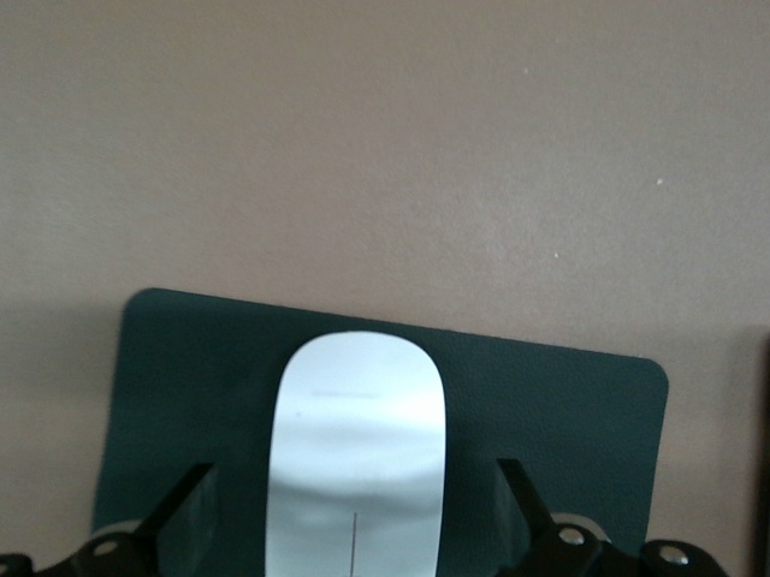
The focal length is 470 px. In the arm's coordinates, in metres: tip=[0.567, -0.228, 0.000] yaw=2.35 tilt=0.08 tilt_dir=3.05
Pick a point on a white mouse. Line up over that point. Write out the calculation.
White mouse: at (354, 444)
Going straight down, the gripper lands at: (359, 469)
Gap right in the image ~ -0.002 m
Gap up in the image ~ 0.011 m
Image right, in the arm's axes = (cos(yaw), sin(yaw)) = (cos(2.35), sin(2.35)) = (-0.703, 0.711)
Image up, in the arm's axes = (-sin(yaw), cos(yaw)) = (-0.711, -0.703)
Move = gap right * image right + gap up * image up = -0.002 * (-0.703, 0.711) + 0.011 * (-0.711, -0.703) = (-0.006, -0.009) m
Goal = tip + move = (0.567, -0.228) + (-0.006, -0.009) = (0.561, -0.237) m
Length of the move = sqrt((-0.006)**2 + (-0.009)**2) = 0.011 m
Lined up before moving (within 0.02 m)? 0.011 < 0.02, so yes
